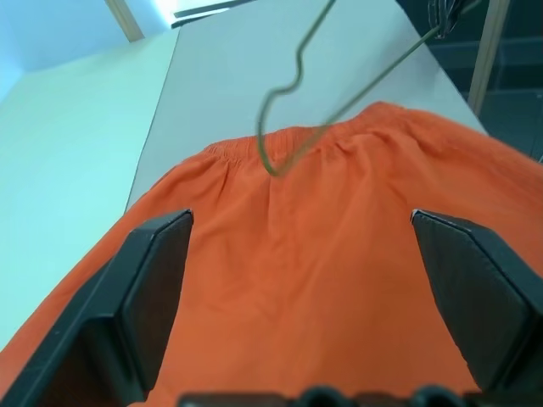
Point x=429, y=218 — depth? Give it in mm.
Approximately 98mm.

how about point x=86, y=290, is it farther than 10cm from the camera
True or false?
false

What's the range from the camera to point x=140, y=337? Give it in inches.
The camera is 2.6in from point x=140, y=337.

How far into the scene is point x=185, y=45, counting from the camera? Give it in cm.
Close to 62.3cm.

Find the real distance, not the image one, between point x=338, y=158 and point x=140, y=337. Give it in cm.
Around 26.4cm, point to point.

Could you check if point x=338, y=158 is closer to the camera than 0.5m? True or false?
true

